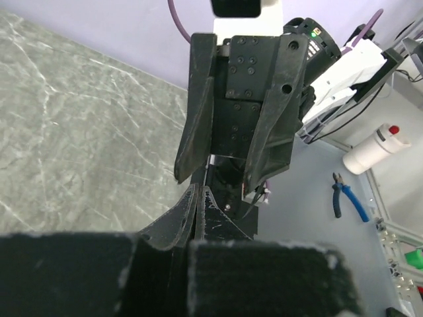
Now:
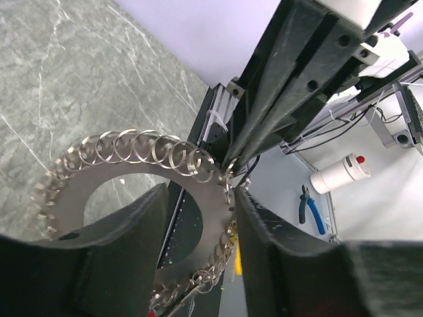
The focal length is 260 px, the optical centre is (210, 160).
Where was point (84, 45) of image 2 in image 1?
[74, 112]
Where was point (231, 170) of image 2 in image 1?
moved
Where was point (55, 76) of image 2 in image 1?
[53, 155]
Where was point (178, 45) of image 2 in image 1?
[167, 70]
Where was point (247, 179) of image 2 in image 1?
[265, 190]
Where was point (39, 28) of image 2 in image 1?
[31, 113]
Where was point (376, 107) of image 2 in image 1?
[397, 70]
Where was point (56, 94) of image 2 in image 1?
[57, 173]
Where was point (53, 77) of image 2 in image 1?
[52, 157]
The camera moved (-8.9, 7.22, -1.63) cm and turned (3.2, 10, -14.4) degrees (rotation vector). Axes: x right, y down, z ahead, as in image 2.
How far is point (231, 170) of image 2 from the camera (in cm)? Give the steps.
Match in image 1: it moved, so can't triangulate
Depth by eye ≈ 17.6 cm
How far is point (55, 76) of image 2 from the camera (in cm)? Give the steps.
Match in image 1: (53, 155)
Lens distortion: small
Corrected for the turn = (53, 155) rotated by (-3.2, -10, 14.4) degrees = (-10, 120)
Disparity in x = -10 - 55 = -65 px
Pixels from centre = -10 - 210 = -220 px
Depth = (focal length × move right - pixels from centre × move ahead) / disparity = (260 × (-8.9) - (-220) × (-1.63)) / (-65) = (-2314 - 358.6) / (-65) = -2672.6 / (-65) = 41.1 cm
